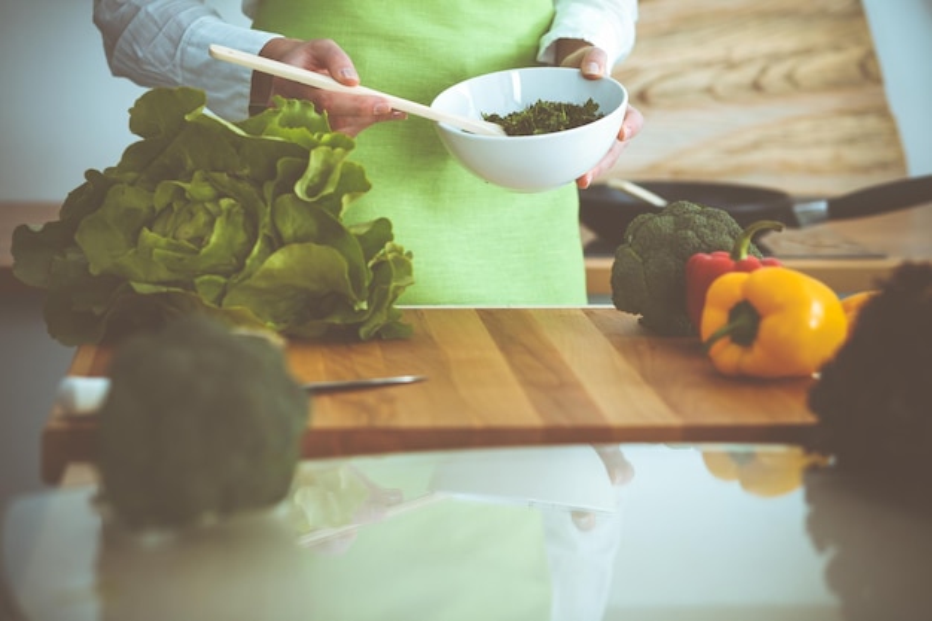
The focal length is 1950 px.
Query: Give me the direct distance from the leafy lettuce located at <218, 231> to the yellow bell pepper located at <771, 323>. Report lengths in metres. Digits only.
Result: 0.41
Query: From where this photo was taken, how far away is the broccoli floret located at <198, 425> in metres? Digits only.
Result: 1.10
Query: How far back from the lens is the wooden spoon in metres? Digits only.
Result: 1.53
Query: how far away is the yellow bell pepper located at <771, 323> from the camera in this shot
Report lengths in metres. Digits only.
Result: 1.38
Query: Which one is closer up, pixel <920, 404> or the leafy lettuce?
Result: pixel <920, 404>
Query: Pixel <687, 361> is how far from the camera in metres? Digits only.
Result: 1.45
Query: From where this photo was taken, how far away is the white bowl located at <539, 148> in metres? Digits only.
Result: 1.51
